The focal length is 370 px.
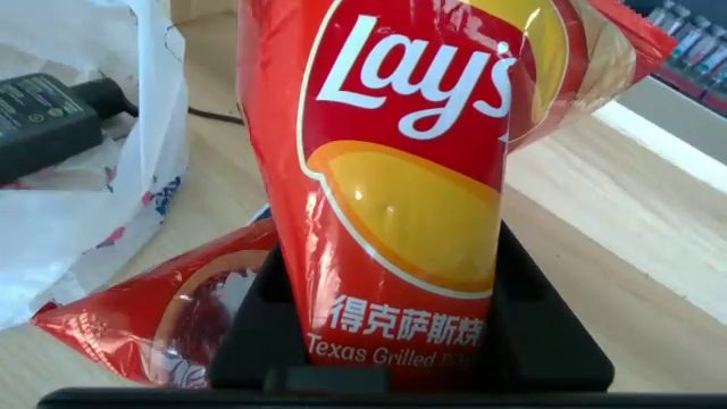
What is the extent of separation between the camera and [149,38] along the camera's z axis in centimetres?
23.5

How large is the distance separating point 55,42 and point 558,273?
523mm

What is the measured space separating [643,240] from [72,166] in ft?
1.794

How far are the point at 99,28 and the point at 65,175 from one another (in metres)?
0.139

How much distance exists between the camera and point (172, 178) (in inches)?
11.18

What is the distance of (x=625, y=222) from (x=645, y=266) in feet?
0.229

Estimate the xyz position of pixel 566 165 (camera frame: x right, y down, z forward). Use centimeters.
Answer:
(22.4, -4.0, 40.8)

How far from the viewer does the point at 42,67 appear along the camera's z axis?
0.293 meters

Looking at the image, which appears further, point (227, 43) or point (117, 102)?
point (227, 43)

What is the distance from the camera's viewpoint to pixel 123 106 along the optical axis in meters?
0.286

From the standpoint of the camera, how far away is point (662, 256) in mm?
420

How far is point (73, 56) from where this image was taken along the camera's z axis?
1.003 ft

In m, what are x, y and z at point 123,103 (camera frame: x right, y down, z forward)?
(-0.186, -0.076, 0.285)

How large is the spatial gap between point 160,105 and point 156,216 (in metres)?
0.081

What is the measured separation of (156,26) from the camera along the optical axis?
245mm

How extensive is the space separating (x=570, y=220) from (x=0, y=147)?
520 millimetres

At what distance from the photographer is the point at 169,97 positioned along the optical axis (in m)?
0.243

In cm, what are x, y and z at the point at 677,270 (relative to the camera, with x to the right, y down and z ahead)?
(36.0, 8.0, 42.2)

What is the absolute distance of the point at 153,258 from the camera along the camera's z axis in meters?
0.255
